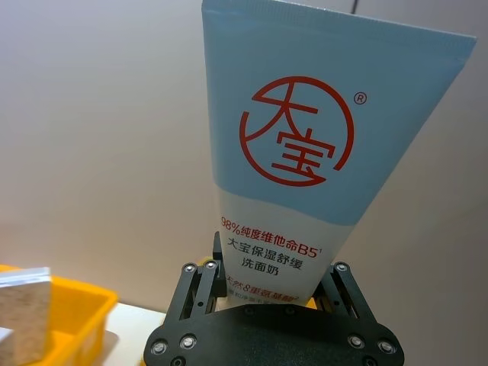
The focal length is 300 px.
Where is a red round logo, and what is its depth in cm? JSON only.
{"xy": [307, 146], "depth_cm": 9.6}
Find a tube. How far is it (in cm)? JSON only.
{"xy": [322, 94], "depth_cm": 8.7}
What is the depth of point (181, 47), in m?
0.405
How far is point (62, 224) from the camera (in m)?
0.460
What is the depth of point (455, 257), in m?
0.441
